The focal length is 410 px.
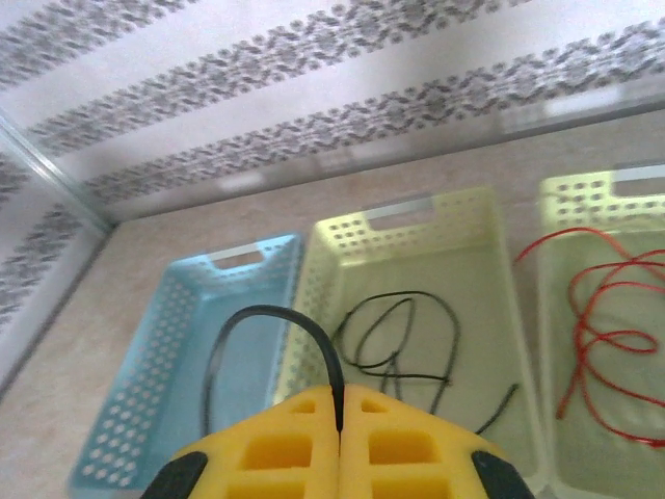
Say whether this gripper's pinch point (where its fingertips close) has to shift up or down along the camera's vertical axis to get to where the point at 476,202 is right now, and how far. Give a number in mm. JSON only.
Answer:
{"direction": "up", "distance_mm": 90}

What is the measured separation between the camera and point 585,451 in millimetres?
314

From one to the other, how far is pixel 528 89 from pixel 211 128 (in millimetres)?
490

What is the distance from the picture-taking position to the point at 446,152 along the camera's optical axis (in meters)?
0.64

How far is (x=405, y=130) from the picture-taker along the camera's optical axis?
0.63 meters

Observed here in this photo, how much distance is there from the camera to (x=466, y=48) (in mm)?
521

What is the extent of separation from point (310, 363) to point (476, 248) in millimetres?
231

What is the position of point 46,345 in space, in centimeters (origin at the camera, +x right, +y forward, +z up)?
(-49.5, 69.8, -15.8)

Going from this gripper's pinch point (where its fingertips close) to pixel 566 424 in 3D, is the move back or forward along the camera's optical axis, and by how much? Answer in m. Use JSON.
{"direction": "forward", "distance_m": 0.237}

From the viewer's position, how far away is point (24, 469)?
20.95 inches

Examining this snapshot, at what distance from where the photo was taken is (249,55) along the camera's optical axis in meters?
0.58

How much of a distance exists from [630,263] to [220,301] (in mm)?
493

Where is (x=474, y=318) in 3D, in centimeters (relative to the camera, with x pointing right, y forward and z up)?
(14.6, 42.1, -6.7)

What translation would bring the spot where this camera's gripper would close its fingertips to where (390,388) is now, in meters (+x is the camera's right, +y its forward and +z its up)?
(0.057, 0.315, -0.099)

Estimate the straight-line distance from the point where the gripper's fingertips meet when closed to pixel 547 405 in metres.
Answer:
0.24

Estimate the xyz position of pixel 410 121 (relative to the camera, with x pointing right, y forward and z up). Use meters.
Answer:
(0.118, 0.614, 0.200)

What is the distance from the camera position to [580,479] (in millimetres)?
304

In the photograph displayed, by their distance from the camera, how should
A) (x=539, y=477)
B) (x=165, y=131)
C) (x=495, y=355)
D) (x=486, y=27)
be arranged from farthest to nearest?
(x=165, y=131) > (x=486, y=27) > (x=495, y=355) > (x=539, y=477)

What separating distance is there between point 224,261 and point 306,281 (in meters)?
0.16

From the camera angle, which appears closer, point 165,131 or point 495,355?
point 495,355

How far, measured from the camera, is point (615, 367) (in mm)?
343

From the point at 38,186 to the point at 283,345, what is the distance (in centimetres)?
71.2

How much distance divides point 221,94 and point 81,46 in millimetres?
217

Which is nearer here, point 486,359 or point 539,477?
point 539,477

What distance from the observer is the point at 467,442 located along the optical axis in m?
0.07

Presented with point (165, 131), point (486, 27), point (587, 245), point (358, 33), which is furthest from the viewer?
point (165, 131)

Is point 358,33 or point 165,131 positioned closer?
point 358,33
